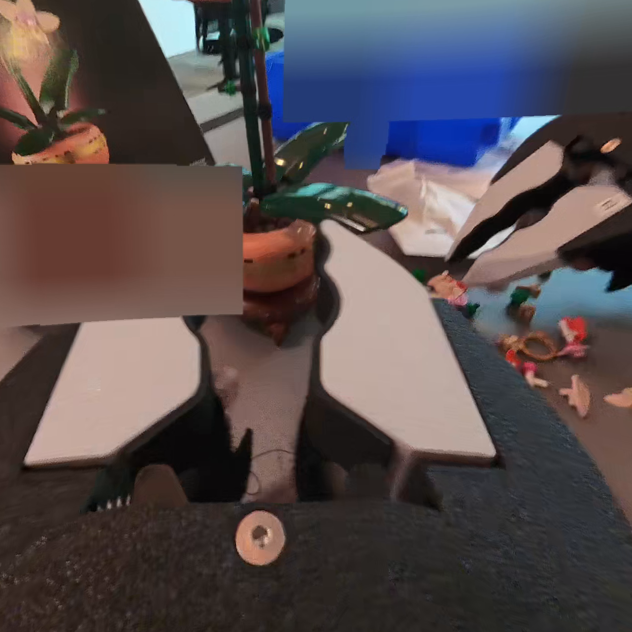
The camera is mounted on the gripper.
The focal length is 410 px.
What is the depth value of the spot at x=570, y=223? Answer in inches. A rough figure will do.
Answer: 9 inches or so.
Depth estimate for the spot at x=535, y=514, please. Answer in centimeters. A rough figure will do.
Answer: Close to 6 centimeters.
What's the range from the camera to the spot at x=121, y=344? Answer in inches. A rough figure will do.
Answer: It's 3 inches away.
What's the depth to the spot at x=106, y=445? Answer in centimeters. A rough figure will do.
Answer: Roughly 6 centimeters from the viewpoint.
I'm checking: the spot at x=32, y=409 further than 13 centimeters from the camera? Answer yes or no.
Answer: no
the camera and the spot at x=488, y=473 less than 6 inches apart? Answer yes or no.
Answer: yes
